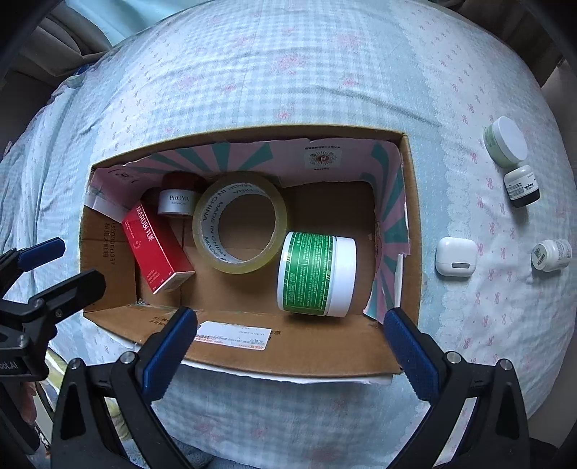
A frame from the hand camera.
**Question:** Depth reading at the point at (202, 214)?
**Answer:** 20.0 cm.

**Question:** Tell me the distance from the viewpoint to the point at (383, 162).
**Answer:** 15.4 cm.

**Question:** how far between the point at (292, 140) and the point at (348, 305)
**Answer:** 12.4 cm.

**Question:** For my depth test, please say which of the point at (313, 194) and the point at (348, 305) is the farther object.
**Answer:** The point at (313, 194).

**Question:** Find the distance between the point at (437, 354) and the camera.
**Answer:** 6.5 cm.

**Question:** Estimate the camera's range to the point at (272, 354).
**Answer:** 14.4 cm.

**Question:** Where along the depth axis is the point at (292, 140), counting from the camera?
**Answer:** 14.1 cm.

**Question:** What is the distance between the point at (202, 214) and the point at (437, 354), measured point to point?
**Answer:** 20.9 cm.

